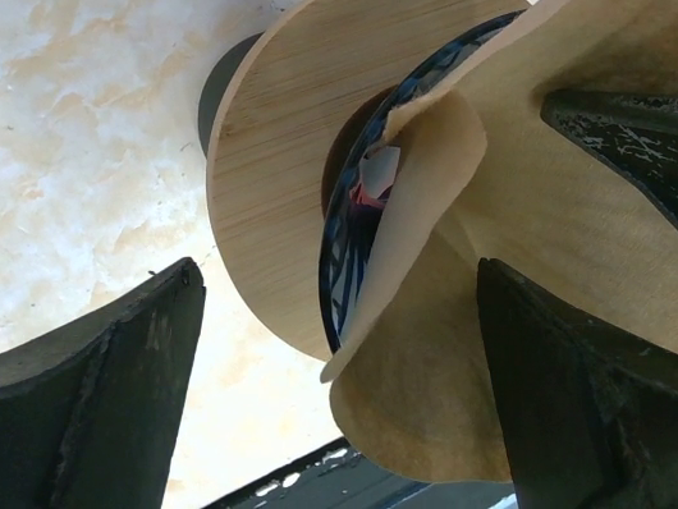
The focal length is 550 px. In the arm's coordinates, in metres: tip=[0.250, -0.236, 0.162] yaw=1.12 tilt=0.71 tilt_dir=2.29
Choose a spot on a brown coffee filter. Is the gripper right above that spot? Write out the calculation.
Brown coffee filter: at (667, 22)
Spot straight below the gripper: (328, 263)
Gap right in the picture ≈ 0.043 m
Gap up in the picture ≈ 0.062 m
Picture right, in the arm's axes = (cos(yaw), sin(yaw)) = (cos(1.12), sin(1.12)) = (0.436, 0.900)
Picture up, in the arm's axes = (-sin(yaw), cos(yaw)) = (-0.900, 0.436)
Move = gap right × picture right + gap up × picture up = 0.043 × (0.436, 0.900) + 0.062 × (-0.900, 0.436) = (-0.037, 0.066) m
Target = tip + move = (0.250, -0.236) + (-0.037, 0.066) = (0.213, -0.170) m
Length of the move = √((-0.037)² + 0.066²) = 0.076 m
Lined up (within 0.02 m)? 0.076 ≥ 0.02, so no
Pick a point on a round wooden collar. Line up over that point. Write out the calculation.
Round wooden collar: at (347, 42)
Spot straight below the gripper: (328, 263)
Gap right in the picture ≈ 0.004 m
Gap up in the picture ≈ 0.060 m
Picture right, in the arm's axes = (cos(yaw), sin(yaw)) = (cos(1.12), sin(1.12)) = (0.436, 0.900)
Picture up, in the arm's axes = (-sin(yaw), cos(yaw)) = (-0.900, 0.436)
Move = gap right × picture right + gap up × picture up = 0.004 × (0.436, 0.900) + 0.060 × (-0.900, 0.436) = (-0.052, 0.030) m
Target = tip + move = (0.250, -0.236) + (-0.052, 0.030) = (0.198, -0.206) m
Length of the move = √((-0.052)² + 0.030²) = 0.060 m
Already lined up (within 0.02 m)? 0.060 ≥ 0.02, so no
